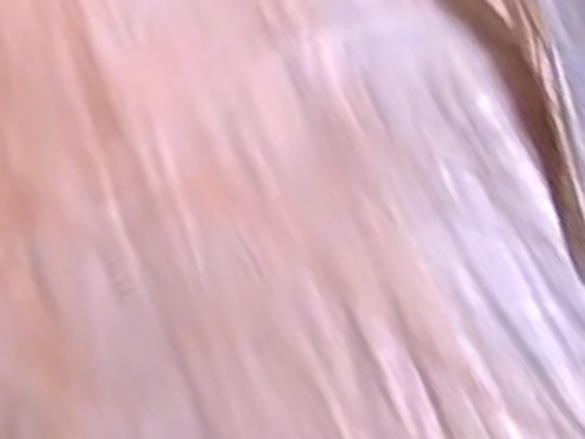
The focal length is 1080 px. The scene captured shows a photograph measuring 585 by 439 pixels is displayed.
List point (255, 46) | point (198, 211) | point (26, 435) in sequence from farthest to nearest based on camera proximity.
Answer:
1. point (255, 46)
2. point (198, 211)
3. point (26, 435)

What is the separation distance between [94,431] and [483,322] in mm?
269

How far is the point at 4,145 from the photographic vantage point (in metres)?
0.844

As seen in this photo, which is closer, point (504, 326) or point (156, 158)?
point (504, 326)

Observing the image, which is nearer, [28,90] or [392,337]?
[392,337]

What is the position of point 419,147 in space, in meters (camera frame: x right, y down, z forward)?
(0.097, -0.055, 0.823)

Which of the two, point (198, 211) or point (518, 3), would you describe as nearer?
point (198, 211)

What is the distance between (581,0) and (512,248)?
25.1 centimetres

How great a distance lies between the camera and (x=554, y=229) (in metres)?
0.773

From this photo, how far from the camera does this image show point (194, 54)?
887 mm

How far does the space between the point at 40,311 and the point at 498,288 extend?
1.052ft

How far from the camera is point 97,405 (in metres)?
0.730

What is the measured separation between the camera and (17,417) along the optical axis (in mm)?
732

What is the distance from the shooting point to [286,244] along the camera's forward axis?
783 millimetres

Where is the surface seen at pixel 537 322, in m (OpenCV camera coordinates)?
(0.168, 0.071, 0.737)

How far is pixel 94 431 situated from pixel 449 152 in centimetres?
32.8

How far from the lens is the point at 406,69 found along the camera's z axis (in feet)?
2.837

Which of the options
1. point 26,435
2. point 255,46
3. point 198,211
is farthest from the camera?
point 255,46

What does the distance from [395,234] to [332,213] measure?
1.95 inches

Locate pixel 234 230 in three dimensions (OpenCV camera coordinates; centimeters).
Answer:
(-4.2, 0.8, 79.2)

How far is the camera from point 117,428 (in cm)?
72.0

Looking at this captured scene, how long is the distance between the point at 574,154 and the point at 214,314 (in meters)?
0.290

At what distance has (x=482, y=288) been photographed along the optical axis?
0.754m
